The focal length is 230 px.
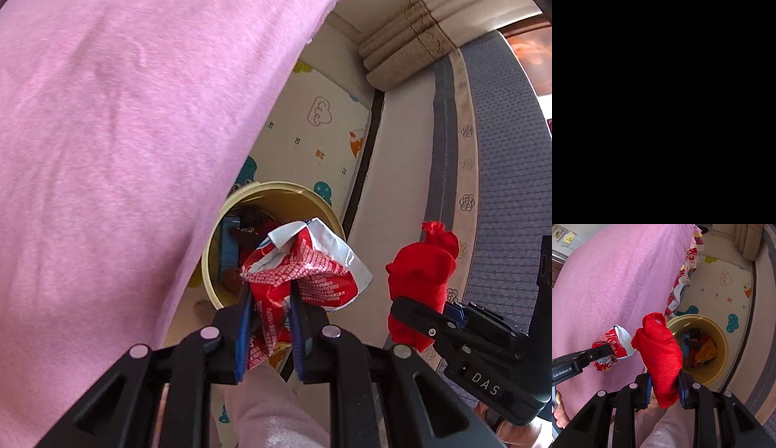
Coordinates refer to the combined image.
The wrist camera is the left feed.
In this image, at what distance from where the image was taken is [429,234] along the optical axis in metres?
0.133

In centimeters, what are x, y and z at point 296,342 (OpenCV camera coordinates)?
(0.8, 4.4, 7.9)

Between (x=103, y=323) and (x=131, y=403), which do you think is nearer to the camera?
(x=131, y=403)

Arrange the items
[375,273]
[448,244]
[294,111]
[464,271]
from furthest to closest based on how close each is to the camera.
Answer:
[294,111] → [375,273] → [464,271] → [448,244]

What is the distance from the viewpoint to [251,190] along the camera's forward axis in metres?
0.391

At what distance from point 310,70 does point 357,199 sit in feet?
1.729

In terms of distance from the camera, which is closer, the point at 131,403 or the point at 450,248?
the point at 131,403

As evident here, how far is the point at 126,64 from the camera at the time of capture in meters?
0.099

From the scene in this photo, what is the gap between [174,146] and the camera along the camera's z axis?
0.419ft

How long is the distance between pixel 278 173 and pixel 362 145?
0.386m

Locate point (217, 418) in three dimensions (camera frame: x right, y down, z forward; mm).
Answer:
(-201, 692, 596)

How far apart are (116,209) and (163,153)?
43mm

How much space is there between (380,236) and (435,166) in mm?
250

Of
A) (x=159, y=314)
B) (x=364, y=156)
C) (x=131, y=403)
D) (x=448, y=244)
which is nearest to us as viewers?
(x=131, y=403)

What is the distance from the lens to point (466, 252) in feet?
1.055

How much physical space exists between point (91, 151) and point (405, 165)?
0.722m

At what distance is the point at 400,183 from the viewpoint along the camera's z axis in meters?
0.605

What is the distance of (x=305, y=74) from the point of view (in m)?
0.753

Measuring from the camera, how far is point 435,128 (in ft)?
1.576

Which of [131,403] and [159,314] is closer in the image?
[131,403]

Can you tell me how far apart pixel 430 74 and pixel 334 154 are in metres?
0.509

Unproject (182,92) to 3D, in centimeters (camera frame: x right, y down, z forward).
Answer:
(-5.8, -8.4, 12.2)

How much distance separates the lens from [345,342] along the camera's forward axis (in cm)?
7.0
